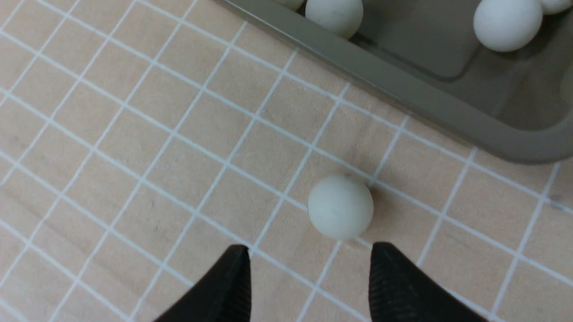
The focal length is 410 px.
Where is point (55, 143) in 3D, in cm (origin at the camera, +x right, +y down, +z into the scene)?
(-18.2, -1.9, 31.0)

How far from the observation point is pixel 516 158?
17.6cm

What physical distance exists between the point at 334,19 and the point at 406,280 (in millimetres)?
223

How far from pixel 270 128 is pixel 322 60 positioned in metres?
0.095

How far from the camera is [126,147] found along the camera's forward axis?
0.989 feet

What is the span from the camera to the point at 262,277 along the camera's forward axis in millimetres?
262

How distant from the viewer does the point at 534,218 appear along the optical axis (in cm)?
25.1

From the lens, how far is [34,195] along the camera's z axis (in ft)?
0.984

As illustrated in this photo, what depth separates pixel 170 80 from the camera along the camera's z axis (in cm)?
31.3

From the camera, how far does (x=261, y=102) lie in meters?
0.298

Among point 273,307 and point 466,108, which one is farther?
point 273,307

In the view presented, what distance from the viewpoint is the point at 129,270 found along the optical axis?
0.275 meters

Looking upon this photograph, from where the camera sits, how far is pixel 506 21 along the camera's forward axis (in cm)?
25.5

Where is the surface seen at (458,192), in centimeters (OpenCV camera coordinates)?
(10.5, 1.6, 26.2)

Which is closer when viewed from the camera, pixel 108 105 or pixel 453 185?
pixel 453 185

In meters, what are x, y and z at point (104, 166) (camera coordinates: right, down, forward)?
(-0.140, -0.001, 0.299)

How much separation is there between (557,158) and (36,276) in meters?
0.321

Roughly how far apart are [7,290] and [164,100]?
6.77 inches

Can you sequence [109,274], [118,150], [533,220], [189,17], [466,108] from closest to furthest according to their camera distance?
[466,108] → [533,220] → [109,274] → [118,150] → [189,17]

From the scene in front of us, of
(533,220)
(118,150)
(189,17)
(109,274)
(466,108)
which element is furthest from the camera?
(189,17)

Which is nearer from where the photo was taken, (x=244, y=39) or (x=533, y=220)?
(x=533, y=220)

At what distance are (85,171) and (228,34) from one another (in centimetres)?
14.9

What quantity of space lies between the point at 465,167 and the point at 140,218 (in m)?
0.223
